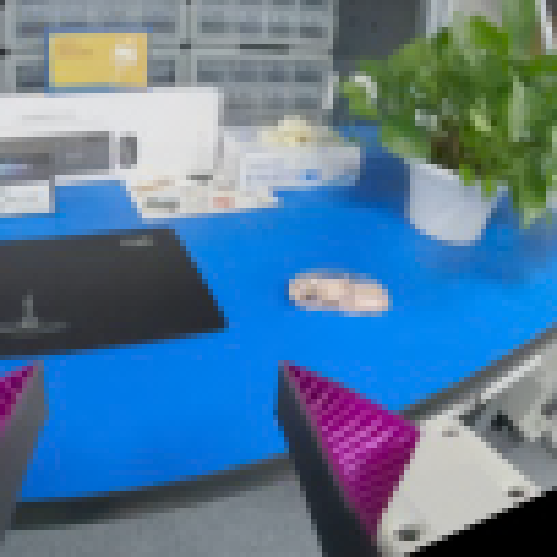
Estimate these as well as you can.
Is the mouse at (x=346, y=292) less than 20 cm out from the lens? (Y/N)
N.
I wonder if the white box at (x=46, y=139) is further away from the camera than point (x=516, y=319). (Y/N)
Y.
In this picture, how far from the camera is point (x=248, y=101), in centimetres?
About 80.2 cm.
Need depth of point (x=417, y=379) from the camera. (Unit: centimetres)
About 43.4 cm.
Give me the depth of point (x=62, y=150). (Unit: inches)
About 24.9 in.
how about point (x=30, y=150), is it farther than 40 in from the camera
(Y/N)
N.
